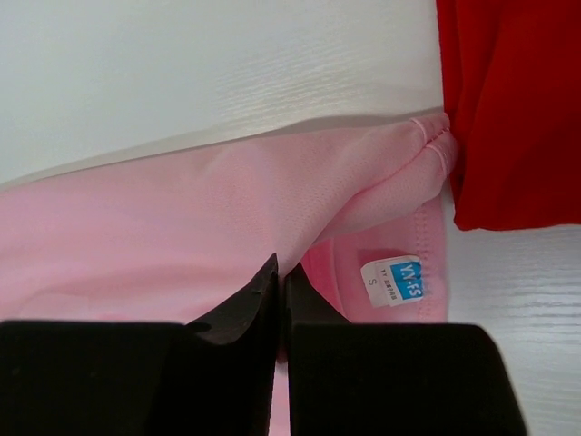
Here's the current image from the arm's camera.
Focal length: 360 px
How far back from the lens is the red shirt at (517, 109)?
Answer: 109 mm
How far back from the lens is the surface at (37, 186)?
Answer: 263 mm
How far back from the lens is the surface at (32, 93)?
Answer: 247 mm
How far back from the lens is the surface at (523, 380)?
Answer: 168 mm
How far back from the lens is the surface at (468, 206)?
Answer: 129 mm
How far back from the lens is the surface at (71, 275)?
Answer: 265 mm
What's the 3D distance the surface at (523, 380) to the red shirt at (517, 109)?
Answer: 133 mm
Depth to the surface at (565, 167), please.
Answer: 112 mm
